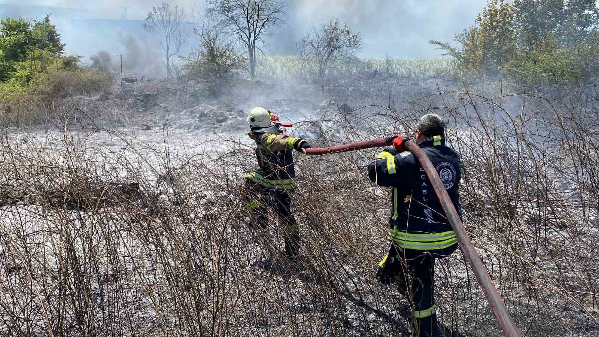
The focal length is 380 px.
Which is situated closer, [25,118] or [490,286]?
[490,286]

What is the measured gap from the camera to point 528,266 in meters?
3.53

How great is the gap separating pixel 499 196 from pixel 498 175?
0.91 metres

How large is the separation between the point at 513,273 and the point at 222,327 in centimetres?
254

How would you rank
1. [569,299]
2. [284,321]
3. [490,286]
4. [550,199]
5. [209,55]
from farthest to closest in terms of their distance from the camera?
1. [209,55]
2. [550,199]
3. [284,321]
4. [569,299]
5. [490,286]

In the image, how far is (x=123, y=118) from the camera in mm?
14094

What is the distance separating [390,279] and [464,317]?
80 centimetres

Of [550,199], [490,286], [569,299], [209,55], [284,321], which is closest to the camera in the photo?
[490,286]

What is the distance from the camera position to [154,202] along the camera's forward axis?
2809 mm

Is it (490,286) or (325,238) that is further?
(325,238)

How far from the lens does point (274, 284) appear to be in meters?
2.67

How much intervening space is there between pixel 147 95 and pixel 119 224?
604 inches

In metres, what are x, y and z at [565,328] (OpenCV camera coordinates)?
(2.01, 1.21, 2.88)

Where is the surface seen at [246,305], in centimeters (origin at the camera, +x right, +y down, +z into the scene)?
(-40, 103, 287)

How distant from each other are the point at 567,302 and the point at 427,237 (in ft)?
4.12

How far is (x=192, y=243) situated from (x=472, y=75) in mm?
17860

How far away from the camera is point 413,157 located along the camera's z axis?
7.89ft

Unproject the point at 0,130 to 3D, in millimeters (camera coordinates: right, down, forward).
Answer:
(-4928, -626, 6277)

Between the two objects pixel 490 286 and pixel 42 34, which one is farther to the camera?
pixel 42 34

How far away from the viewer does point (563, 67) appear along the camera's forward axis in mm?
11875

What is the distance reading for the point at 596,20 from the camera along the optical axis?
17828 millimetres

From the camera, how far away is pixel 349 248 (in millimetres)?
2766

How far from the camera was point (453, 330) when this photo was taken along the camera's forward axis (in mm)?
2857
